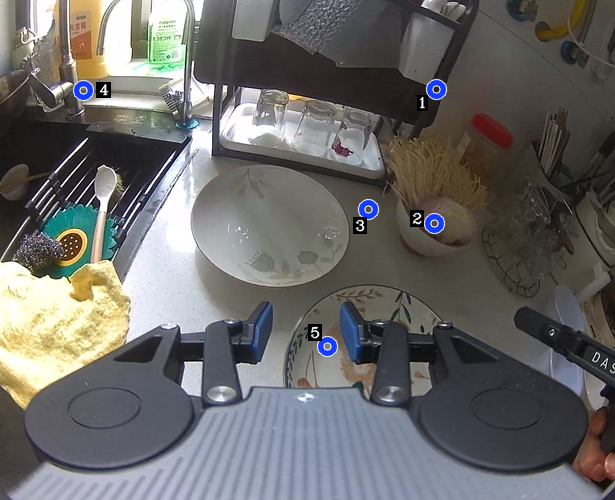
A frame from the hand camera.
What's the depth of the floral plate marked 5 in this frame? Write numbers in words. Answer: Twenty-seven centimetres.
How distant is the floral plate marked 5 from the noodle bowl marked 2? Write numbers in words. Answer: Nineteen centimetres.
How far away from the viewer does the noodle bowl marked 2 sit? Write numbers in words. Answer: Thirty-two centimetres.
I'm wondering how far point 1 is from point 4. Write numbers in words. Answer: Seventy-seven centimetres.
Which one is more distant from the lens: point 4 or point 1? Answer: Point 4.
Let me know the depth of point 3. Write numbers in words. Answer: Forty-three centimetres.
